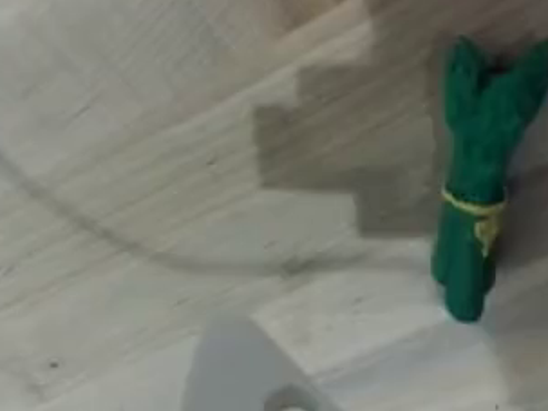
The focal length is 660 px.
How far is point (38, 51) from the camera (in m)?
0.211
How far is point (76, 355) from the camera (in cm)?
27.3
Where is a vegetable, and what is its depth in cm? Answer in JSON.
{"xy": [483, 178], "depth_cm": 20.7}
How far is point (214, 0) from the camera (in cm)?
20.4
